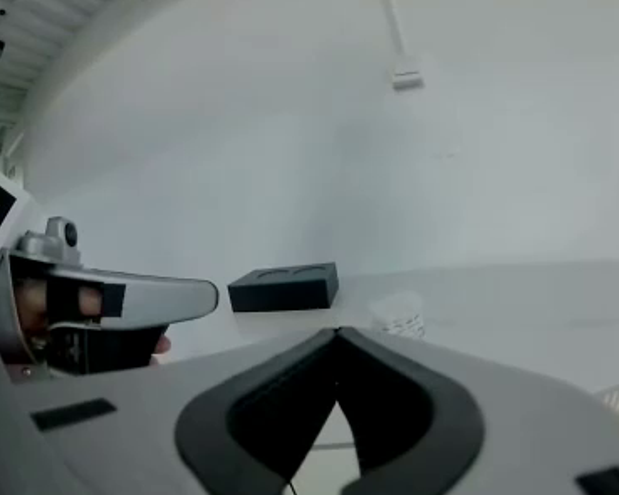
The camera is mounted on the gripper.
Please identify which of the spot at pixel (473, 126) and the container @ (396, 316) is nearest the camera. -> the container @ (396, 316)
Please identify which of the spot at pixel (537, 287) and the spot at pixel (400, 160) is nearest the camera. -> the spot at pixel (537, 287)
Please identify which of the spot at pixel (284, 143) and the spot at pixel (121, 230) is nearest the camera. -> the spot at pixel (284, 143)
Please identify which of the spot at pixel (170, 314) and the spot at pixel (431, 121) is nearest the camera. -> the spot at pixel (170, 314)
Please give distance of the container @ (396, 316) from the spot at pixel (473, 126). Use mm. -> 588 mm
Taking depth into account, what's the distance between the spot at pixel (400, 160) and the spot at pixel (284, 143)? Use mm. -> 355 mm
